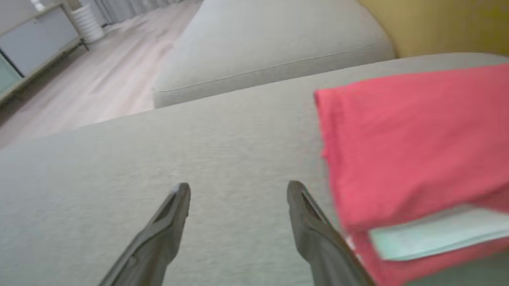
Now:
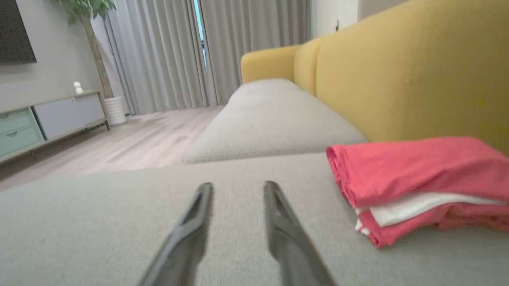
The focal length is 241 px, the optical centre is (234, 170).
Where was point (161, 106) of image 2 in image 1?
[140, 7]
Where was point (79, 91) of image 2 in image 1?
[40, 8]
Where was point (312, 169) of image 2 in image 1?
[296, 119]
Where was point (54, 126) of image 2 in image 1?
[26, 59]
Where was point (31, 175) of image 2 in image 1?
[22, 119]
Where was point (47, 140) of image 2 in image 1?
[24, 77]
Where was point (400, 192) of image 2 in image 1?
[427, 211]
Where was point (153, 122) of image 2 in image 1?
[134, 31]
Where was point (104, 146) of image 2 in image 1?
[87, 72]
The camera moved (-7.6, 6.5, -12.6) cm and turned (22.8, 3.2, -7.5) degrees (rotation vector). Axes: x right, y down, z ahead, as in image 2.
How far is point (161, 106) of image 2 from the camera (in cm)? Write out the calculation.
Same point in image 1: (140, 7)
Lens distortion: small
With the camera's turn undone = (140, 7) rotated by (-22.8, -3.2, 7.5) degrees = (154, 111)
Parallax in x = 154 − 161 = -7 px, too small to triangulate
Estimated depth ≈ 387.9 cm
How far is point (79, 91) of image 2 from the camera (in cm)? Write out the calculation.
Same point in image 1: (40, 8)
Lens distortion: too large to triangulate
Estimated depth ≈ 280.0 cm
